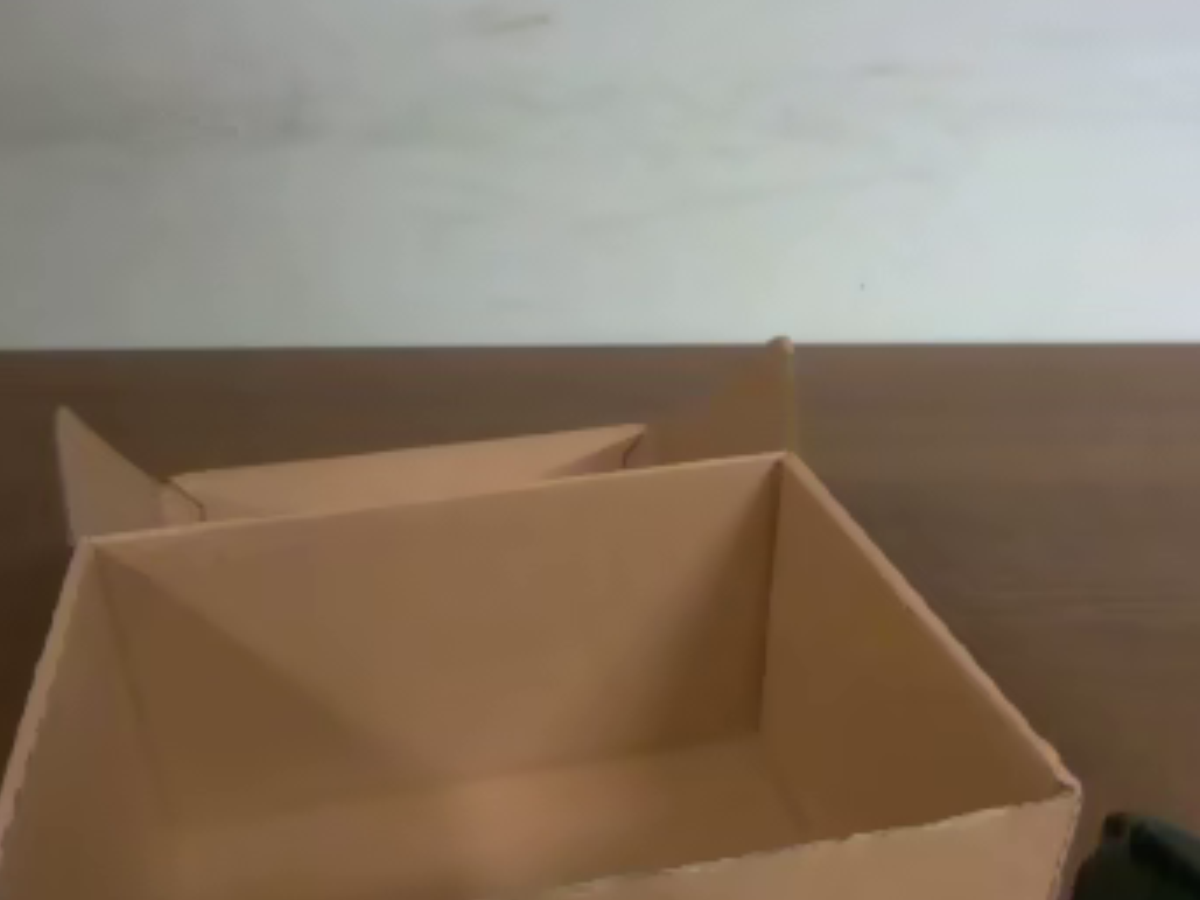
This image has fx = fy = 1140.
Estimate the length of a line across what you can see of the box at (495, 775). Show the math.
Real span ≈ 19.4 cm
Edges: (8, 775), (1065, 775)
Span in the image = 1065 - 8 = 1057 px
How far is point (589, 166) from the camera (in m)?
0.598
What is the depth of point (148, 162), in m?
0.613
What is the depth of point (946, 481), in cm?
49.4
